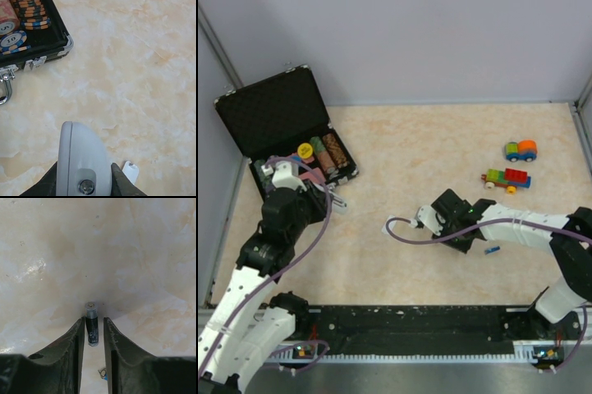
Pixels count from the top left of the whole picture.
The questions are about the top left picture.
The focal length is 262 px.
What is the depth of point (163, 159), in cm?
40.9
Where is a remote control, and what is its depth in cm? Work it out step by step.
Location: (80, 150)
Edge pixels: (56, 185), (111, 187)
Apparent size = sqrt((111 - 56)**2 + (187 - 185)**2) = 55 px
Actual size ~ 1.9 cm
Depth = focal length * actual size / apparent size = 262 * 1.9 / 55 = 9.1 cm
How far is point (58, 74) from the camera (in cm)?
36.8
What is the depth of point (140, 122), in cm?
40.7
